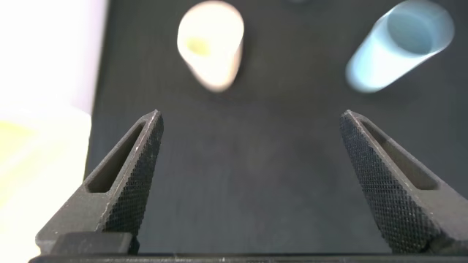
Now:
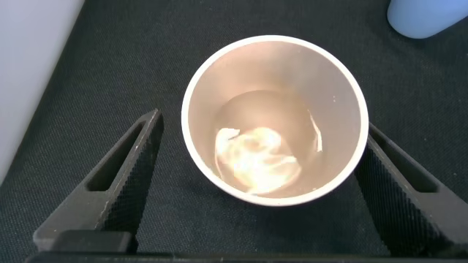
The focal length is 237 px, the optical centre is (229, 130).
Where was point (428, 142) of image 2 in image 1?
[309, 53]
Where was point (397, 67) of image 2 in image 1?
[296, 15]
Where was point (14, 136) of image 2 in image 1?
[92, 79]
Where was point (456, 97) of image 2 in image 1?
[327, 28]
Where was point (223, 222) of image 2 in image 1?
[204, 104]
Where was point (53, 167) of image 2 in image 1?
[115, 91]
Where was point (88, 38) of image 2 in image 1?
[118, 21]
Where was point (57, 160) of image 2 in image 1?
[116, 88]
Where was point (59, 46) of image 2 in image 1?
[102, 28]
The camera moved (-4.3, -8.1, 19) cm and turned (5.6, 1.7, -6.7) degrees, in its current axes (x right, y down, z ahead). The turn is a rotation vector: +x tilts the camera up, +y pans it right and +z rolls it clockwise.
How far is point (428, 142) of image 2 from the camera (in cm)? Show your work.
In image 1: (309, 53)
Lens distortion: small
Corrected for the turn = (309, 53) rotated by (-5.6, -1.7, 6.7) degrees = (306, 87)
Shift in x = 306 - 428 = -122 px
Pixels from centre = 306 - 229 = 77 px
Depth = (focal length * move right - pixels from centre * move ahead) / shift = (237 * (-4.3) - 77 * 19) / (-122) = (-1019.1 - 1463) / (-122) = -2482.1 / (-122) = 20.3 cm
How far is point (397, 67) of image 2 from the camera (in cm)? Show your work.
In image 1: (296, 15)
Lens distortion: small
Corrected for the turn = (296, 15) rotated by (-5.6, -1.7, 6.7) degrees = (297, 51)
Shift in x = 297 - 397 = -100 px
Pixels from centre = 297 - 229 = 68 px
Depth = (focal length * move right - pixels from centre * move ahead) / shift = (237 * (-4.3) - 68 * 19) / (-100) = (-1019.1 - 1292) / (-100) = -2311.1 / (-100) = 23.1 cm
